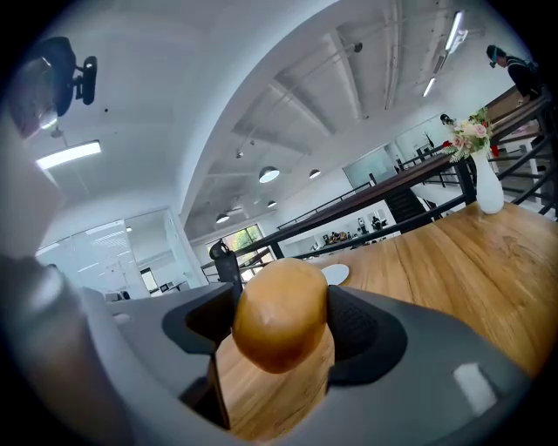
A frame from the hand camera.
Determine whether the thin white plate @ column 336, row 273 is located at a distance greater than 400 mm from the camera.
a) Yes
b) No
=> a)
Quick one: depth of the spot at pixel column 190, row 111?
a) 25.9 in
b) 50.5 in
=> b)
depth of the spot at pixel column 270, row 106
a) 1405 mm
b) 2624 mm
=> b)
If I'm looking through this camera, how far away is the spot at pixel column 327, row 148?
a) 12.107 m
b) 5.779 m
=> b)
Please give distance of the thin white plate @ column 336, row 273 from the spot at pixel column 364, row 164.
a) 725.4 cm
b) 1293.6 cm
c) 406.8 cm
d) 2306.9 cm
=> a)
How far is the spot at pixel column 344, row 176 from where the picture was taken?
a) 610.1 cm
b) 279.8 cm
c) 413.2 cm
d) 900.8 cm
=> a)
